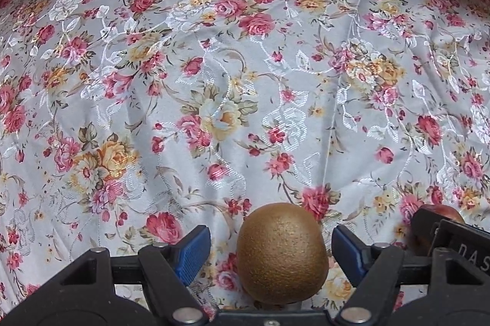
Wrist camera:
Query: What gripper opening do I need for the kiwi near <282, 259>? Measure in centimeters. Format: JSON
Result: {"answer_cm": 4.3}
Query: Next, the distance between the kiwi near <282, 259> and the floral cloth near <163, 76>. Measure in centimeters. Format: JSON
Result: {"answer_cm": 14.9}
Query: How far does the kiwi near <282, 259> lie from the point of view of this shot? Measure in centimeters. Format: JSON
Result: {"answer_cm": 12.5}
